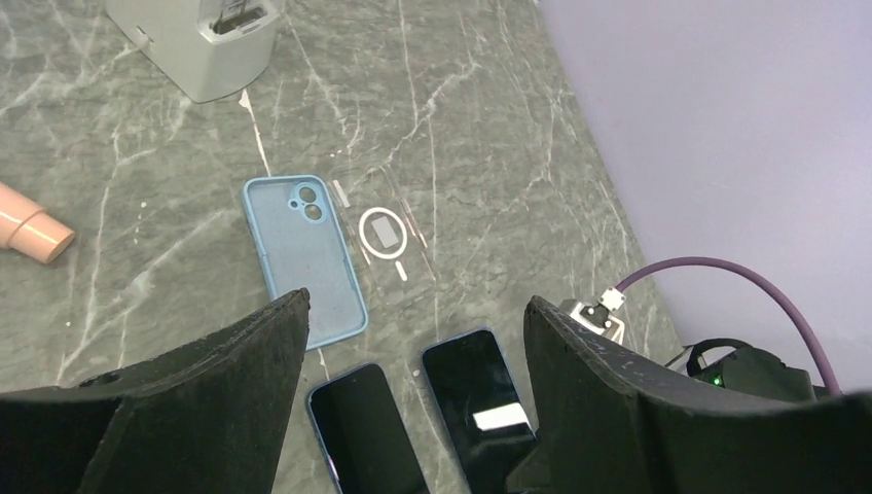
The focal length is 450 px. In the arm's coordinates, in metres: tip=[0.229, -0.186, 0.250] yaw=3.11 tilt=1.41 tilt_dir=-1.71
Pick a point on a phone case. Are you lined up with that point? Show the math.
Phone case: pixel (289, 206)
Where the gripper would land if lowered vertically: (233, 396)
Offset right in the image ≈ 0.011 m
Offset up in the image ≈ 0.164 m
Image right, in the arm's axes = (cos(yaw), sin(yaw)) = (cos(3.11), sin(3.11)) = (-1.000, 0.032)
Image up, in the arm's axes = (-sin(yaw), cos(yaw)) = (-0.032, -1.000)
Move = offset right × image right + offset up × image up = 0.011 × (-1.000, 0.032) + 0.164 × (-0.032, -1.000) = (-0.016, -0.164) m
Goal = tip + move = (0.229, -0.186) + (-0.016, -0.164) = (0.213, -0.350) m
Length of the move = √((-0.016)² + (-0.164)²) = 0.165 m
Lined up (within 0.02 m)? 0.165 ≥ 0.02, so no
